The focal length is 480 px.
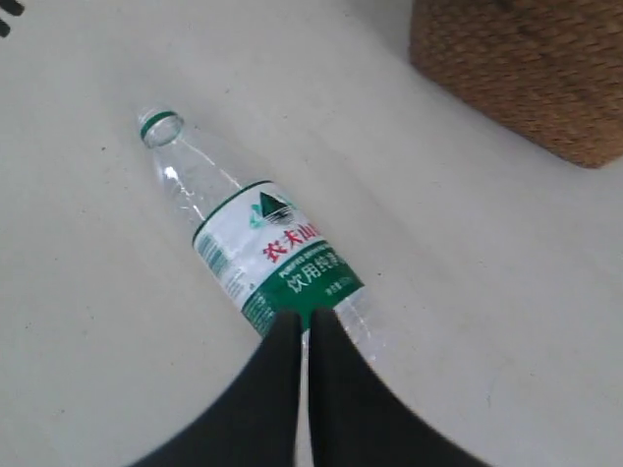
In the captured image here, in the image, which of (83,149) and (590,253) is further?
(83,149)

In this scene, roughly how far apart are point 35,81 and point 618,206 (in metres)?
0.459

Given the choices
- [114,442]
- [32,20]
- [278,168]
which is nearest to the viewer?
[114,442]

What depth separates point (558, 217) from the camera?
338mm

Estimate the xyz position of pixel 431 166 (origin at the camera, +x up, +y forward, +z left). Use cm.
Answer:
(4.9, 35.5, -8.9)

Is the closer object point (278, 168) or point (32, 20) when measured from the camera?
point (278, 168)

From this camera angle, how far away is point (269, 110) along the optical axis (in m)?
0.378

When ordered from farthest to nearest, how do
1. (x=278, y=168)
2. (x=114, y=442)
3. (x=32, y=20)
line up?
1. (x=32, y=20)
2. (x=278, y=168)
3. (x=114, y=442)

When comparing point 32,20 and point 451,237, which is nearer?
point 451,237

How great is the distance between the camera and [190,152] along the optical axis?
0.340m

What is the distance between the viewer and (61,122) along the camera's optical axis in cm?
38.8

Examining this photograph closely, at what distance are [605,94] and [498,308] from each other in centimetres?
14.3

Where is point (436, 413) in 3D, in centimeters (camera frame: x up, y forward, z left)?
(-11.1, 30.8, -7.7)

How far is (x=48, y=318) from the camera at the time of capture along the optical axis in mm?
343

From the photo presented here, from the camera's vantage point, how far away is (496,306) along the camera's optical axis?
32.3 centimetres

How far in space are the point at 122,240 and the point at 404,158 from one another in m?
0.216

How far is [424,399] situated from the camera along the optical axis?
0.310 m

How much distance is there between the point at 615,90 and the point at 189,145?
0.867 ft

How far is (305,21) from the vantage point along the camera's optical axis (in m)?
0.400

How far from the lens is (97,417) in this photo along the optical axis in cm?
32.2

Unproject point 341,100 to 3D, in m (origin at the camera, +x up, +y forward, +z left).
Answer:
(0.104, 0.376, -0.024)

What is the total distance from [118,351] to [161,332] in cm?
3.1

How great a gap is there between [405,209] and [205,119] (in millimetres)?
171
